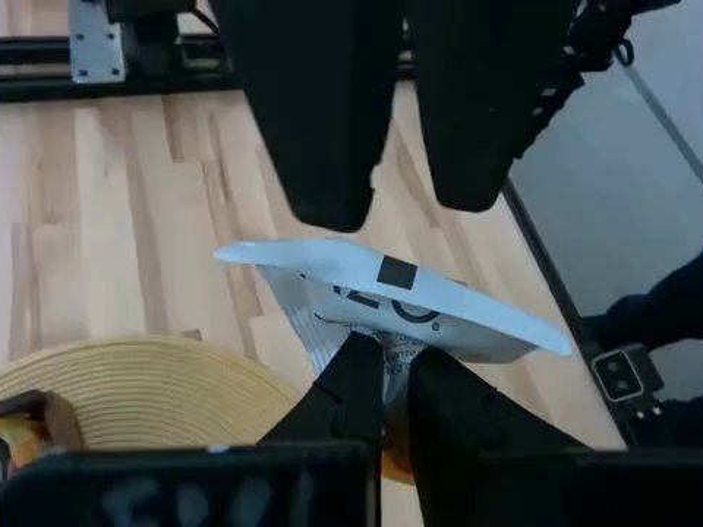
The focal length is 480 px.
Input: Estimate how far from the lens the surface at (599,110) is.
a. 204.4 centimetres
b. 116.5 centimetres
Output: a
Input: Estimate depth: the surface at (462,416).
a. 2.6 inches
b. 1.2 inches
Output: a
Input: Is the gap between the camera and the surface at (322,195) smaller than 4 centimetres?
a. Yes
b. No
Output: b
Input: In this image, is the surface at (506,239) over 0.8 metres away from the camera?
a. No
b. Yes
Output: a
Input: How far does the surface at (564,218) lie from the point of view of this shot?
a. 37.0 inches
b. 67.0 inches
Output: b
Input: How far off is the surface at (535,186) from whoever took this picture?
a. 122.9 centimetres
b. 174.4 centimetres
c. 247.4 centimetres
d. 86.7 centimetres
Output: b
